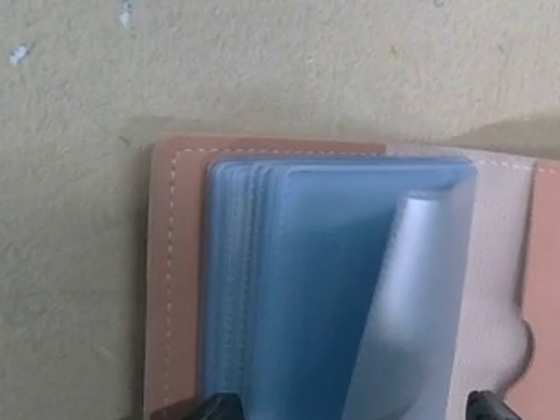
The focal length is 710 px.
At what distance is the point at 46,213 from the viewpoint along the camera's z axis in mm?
138

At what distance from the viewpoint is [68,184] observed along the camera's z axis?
0.457 ft

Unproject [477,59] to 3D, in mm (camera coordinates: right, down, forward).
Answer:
(51, -39, 181)

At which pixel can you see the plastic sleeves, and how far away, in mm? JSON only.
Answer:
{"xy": [326, 300], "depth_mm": 148}

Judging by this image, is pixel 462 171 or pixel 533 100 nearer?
pixel 462 171

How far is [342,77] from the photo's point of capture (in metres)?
0.163

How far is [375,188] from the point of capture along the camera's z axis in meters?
0.146

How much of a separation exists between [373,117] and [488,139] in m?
0.039

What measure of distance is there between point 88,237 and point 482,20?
11.0 cm

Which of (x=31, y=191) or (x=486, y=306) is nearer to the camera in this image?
(x=31, y=191)

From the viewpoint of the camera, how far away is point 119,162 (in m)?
0.143

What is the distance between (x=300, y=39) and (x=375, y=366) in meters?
0.072

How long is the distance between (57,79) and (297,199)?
0.047 metres

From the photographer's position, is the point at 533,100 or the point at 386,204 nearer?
the point at 386,204

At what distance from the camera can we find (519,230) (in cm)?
18.2

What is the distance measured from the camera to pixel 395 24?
16.8cm

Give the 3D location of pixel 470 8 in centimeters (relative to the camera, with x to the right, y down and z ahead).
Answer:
(4.8, -5.0, 17.7)

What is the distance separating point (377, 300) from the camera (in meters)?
0.145
